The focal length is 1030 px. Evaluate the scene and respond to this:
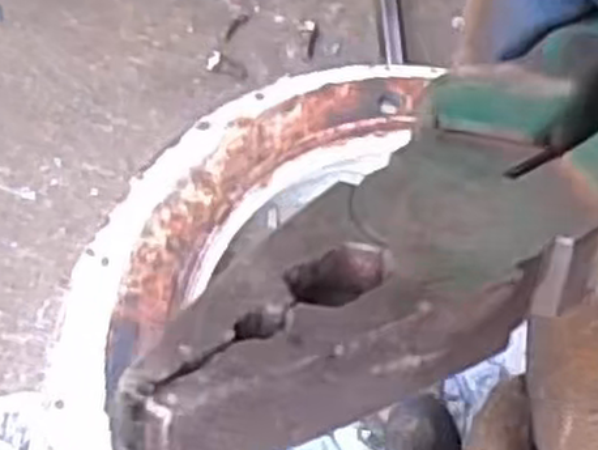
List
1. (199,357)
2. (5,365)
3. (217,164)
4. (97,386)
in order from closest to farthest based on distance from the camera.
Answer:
(199,357) < (97,386) < (217,164) < (5,365)

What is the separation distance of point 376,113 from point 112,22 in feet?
1.14

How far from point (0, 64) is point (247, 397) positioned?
0.47 m

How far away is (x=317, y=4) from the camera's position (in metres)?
0.57

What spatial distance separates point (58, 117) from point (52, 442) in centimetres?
35.1

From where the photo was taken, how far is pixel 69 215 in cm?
51.6

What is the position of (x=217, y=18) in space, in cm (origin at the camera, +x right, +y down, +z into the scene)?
(-4.4, -11.2, 55.8)

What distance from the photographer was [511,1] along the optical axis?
18.6cm

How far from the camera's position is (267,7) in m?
0.56

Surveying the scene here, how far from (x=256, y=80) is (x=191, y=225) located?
0.34 meters

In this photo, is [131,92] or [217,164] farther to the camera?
[131,92]

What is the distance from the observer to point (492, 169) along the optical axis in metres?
0.14

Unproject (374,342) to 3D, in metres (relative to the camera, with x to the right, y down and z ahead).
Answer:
(0.008, 0.013, 0.111)

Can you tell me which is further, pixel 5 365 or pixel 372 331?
pixel 5 365

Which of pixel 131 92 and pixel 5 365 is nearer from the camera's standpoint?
pixel 5 365

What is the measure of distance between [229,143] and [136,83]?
12.89 inches

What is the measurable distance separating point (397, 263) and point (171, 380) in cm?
3.3

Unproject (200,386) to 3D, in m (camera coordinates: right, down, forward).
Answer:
(-0.010, 0.016, 0.102)

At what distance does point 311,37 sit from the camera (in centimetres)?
55.6

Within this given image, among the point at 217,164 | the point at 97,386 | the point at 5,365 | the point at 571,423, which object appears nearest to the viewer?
the point at 571,423

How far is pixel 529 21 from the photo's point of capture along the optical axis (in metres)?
0.19

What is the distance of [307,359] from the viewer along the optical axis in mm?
107

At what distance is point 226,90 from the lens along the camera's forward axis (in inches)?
21.47
